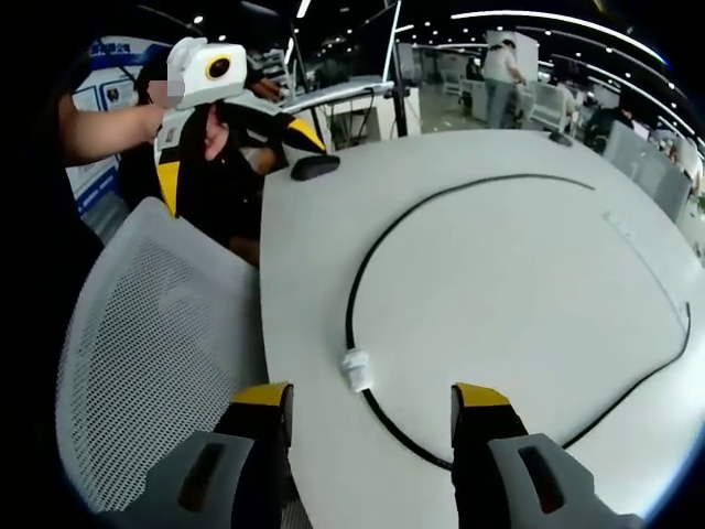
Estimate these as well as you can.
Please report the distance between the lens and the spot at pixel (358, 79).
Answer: roughly 52.4 centimetres
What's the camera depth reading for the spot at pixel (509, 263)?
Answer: roughly 22.2 centimetres
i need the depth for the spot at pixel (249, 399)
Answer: roughly 8.0 centimetres
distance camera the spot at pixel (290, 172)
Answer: roughly 45.9 centimetres
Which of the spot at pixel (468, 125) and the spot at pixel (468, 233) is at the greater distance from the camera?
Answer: the spot at pixel (468, 125)
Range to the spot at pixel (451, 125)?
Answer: roughly 280.1 centimetres
